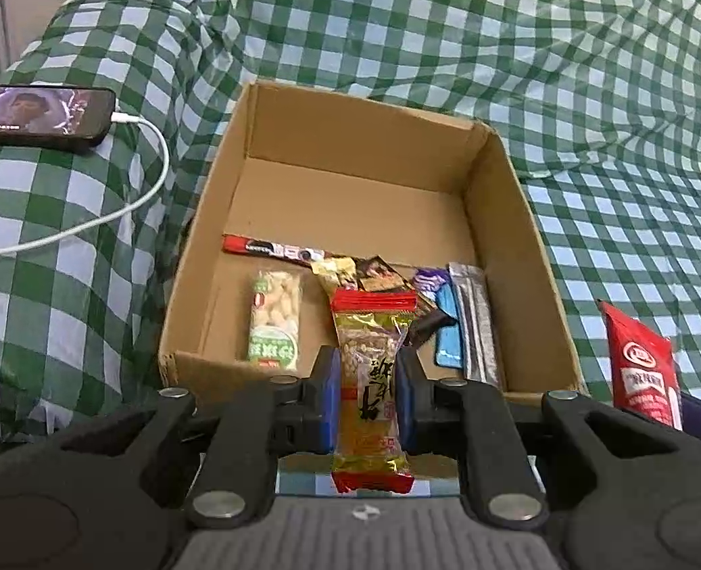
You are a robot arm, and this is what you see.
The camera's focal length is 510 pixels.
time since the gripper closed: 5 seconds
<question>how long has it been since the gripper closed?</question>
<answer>it's been 5 seconds since the gripper closed.</answer>
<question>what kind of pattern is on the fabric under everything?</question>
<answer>green and white checks</answer>
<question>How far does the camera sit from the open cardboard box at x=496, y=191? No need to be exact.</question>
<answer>approximately 52 centimetres</answer>
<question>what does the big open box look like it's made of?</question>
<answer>it looks like it's made of brown cardboard.</answer>
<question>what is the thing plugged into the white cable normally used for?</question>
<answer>calls, messages and watching videos</answer>
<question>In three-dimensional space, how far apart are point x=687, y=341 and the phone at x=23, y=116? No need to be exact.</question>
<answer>approximately 76 centimetres</answer>
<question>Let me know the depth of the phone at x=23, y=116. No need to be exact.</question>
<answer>approximately 32 centimetres</answer>
